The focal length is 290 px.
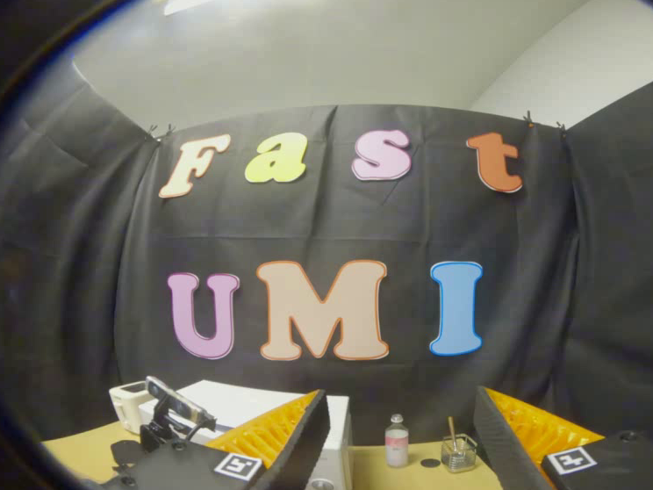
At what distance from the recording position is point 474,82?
1.584 meters

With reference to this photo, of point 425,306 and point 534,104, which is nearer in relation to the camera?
point 425,306

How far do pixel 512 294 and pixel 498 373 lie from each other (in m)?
0.272

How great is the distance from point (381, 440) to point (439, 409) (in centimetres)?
20.2

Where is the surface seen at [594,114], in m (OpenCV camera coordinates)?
(0.898, -0.610, 0.555)

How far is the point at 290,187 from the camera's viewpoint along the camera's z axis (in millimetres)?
862

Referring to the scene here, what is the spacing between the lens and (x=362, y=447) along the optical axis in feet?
2.009

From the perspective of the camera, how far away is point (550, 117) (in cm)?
88.2

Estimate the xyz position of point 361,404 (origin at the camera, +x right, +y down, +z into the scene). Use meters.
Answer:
(0.070, 0.488, 0.647)

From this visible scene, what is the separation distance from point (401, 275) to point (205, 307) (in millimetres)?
597

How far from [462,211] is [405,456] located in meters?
0.796

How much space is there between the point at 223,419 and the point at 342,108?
1.116 metres

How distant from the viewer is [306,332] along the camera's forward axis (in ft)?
2.355

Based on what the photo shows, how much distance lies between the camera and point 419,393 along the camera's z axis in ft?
2.083

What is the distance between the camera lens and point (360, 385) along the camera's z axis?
661mm

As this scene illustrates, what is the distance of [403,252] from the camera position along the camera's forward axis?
2.450 feet

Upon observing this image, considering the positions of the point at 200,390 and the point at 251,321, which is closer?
the point at 200,390

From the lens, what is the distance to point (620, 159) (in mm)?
454

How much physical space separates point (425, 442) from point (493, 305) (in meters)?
0.523

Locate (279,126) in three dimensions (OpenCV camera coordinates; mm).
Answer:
(-199, -493, 955)

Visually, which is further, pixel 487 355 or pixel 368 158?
pixel 368 158
